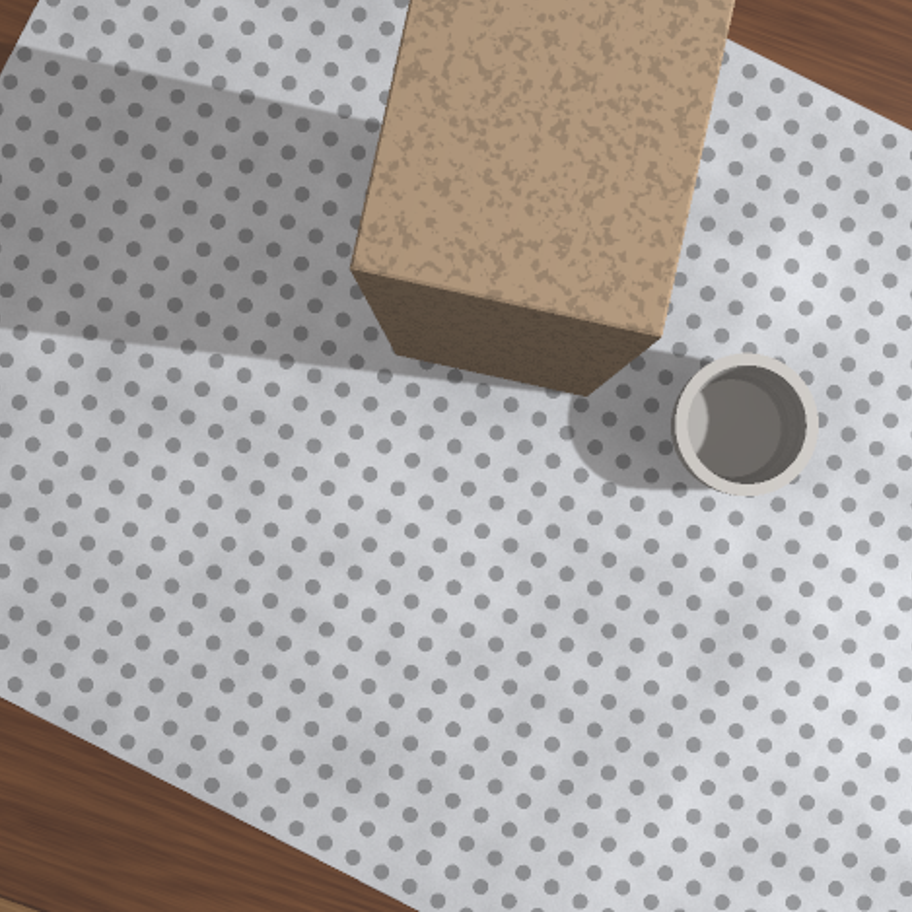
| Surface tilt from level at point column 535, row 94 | 0° |
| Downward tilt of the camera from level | 89° |
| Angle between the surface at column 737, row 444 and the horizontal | 0° |
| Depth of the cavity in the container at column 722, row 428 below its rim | 0.030 m |
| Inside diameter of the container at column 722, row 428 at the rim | 0.044 m |
